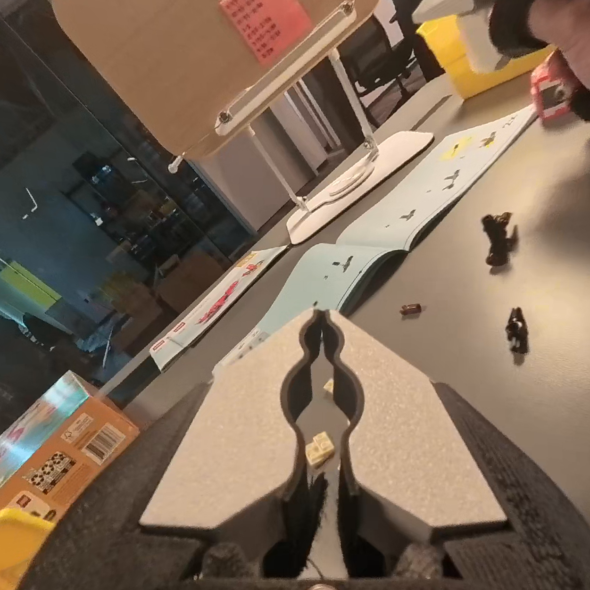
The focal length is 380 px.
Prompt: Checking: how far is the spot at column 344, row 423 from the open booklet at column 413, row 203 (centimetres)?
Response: ~24.9 cm

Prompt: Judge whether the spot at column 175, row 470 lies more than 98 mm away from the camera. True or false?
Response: false

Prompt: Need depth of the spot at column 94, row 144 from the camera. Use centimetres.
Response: ~441.4 cm

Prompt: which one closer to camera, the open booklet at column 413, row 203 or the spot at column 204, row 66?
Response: the open booklet at column 413, row 203

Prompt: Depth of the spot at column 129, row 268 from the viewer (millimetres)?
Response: ~4267 mm

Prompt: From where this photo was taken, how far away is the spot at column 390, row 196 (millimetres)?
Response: ~439 mm

